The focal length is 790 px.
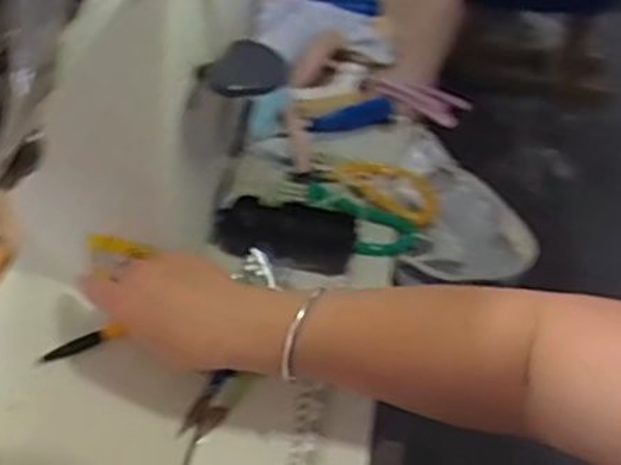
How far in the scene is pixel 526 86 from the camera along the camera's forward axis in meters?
2.05

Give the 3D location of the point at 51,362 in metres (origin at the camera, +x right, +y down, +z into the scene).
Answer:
(-0.178, 0.089, 0.535)

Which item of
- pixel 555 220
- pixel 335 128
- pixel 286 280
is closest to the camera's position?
pixel 286 280

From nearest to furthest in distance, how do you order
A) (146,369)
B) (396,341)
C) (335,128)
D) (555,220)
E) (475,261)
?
(396,341) < (146,369) < (475,261) < (335,128) < (555,220)

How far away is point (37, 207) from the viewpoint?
53.3cm

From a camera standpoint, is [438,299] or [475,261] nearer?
[438,299]

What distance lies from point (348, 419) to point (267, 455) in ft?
0.20

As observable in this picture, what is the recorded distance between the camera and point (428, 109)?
2.691 ft

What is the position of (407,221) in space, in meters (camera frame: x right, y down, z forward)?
(0.081, -0.009, 0.664)

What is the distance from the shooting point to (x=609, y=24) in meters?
2.13

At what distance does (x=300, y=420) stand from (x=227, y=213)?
19.6cm

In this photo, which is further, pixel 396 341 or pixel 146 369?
pixel 146 369

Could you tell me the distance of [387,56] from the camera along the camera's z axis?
0.87 m

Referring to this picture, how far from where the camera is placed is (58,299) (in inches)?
22.65

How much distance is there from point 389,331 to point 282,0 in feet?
1.58

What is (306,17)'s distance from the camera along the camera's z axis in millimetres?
887

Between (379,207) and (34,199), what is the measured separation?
0.939 feet

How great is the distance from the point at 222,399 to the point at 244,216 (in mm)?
170

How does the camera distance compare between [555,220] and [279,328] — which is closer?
[279,328]

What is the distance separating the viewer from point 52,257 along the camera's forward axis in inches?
22.17

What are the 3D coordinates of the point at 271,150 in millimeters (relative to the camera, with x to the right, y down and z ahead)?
(-36, -75, 723)

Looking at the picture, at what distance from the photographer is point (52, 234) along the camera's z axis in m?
0.55

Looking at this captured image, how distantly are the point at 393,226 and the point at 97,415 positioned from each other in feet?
0.94
